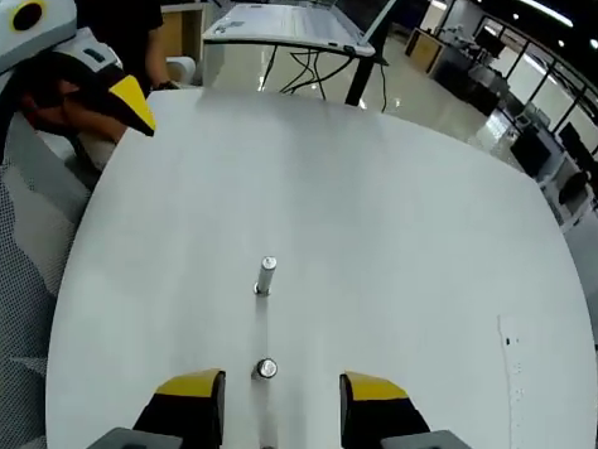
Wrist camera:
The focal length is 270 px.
- Estimate, in the real 3D scene, the distance from the spot at (395, 318) to the spot at (158, 44). [millimetres] Answer in a sentence.
- I get 960 millimetres.
- camera to the spot at (392, 255) distance pls
[millimetres] Tell me briefly.
- 314 millimetres, roughly.
- Along the viewing direction, how far away is the spot at (328, 203) in millimetres? Tell me briefly.
- 337 millimetres.
- The spot at (273, 203) — depth in millimetres? Tell me briefly.
- Depth: 317 millimetres.
- Which is at less depth: the spot at (184, 239) or the spot at (158, 44)? Answer in a sentence.
- The spot at (184, 239) is nearer the lens.
- How far off is the spot at (395, 318) from whoever took this picture in millimetres? Tell me briefly.
- Depth: 265 millimetres.
